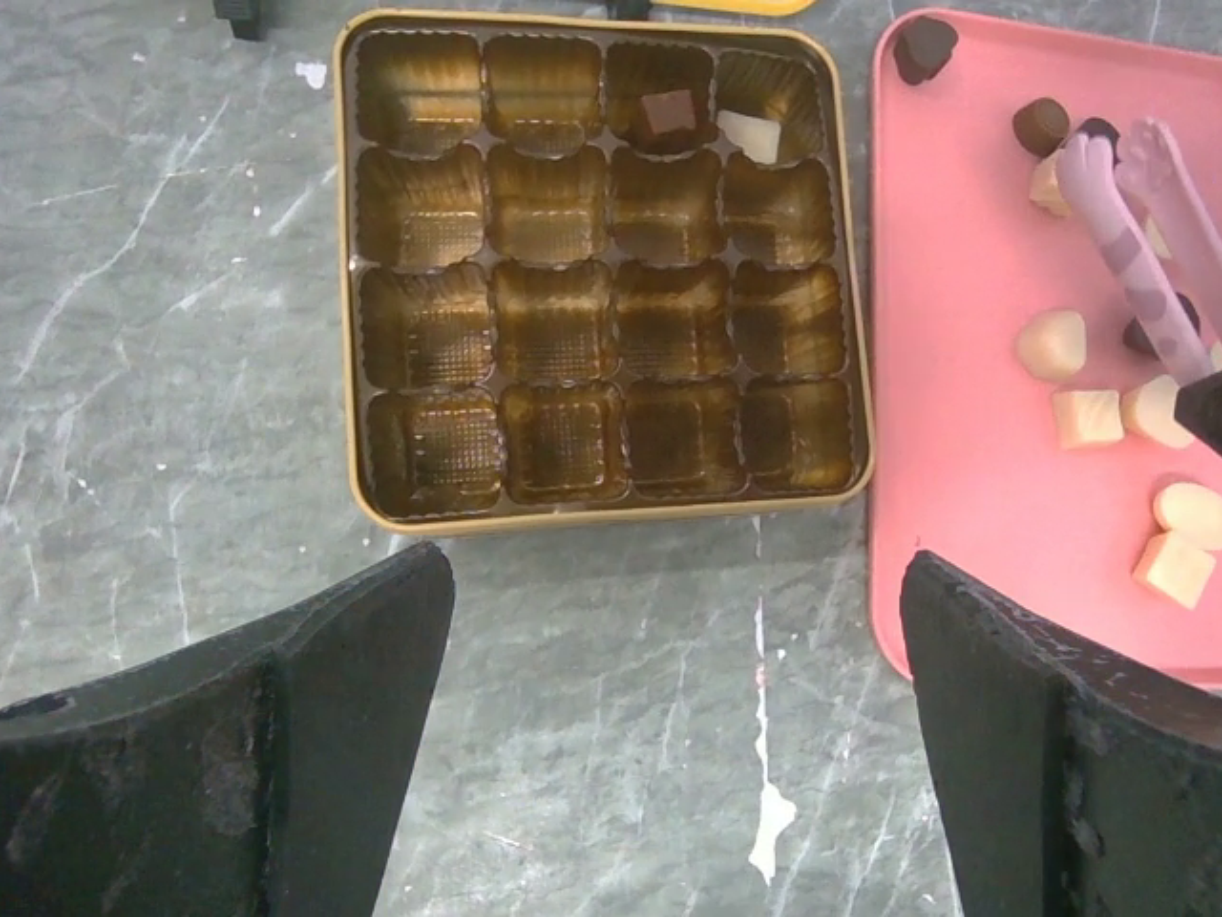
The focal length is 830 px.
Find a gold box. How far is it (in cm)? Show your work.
Location: (608, 512)
Endpoints: (343, 276), (856, 253)
Span in the image = sqrt((856 - 343)^2 + (276 - 253)^2) = 514 px
True span: about 18.1 cm
Distance from the camera = focal length * true span / span in the image = 830 * 18.1 / 514 = 29.2 cm
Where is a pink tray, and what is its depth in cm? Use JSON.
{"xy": [969, 480], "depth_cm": 36.6}
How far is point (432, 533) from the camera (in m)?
0.267
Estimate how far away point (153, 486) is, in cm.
30.3
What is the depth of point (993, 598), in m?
0.113
